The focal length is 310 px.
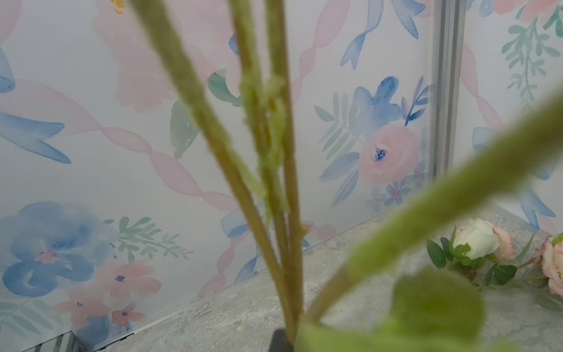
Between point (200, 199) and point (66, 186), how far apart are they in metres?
0.17

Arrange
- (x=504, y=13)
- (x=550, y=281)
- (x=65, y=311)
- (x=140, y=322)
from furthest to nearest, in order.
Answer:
(x=140, y=322) > (x=65, y=311) > (x=504, y=13) > (x=550, y=281)

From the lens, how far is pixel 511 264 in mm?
398

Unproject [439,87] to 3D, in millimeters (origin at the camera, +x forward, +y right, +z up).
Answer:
(558, 297, 155)

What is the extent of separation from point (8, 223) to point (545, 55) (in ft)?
2.43

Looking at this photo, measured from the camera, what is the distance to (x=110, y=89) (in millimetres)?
379

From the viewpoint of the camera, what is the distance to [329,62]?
1.559 feet

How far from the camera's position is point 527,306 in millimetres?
373

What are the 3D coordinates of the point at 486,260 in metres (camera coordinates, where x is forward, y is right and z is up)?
(0.398, 0.274, -0.106)

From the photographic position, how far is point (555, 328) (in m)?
0.35

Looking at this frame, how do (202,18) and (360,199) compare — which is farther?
(360,199)

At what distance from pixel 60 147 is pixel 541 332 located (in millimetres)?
609

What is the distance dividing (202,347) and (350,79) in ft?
1.43

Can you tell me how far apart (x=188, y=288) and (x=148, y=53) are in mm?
361

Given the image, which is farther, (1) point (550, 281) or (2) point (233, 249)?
(2) point (233, 249)

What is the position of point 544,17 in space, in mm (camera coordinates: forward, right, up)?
(394, 355, 200)

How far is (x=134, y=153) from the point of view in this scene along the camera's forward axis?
421 millimetres

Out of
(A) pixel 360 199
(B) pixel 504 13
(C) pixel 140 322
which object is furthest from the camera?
(A) pixel 360 199

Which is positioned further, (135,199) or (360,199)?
(360,199)

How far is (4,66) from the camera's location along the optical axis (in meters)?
0.34

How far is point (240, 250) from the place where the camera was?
55.1 cm

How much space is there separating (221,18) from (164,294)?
418mm

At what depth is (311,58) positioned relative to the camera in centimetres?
46.3
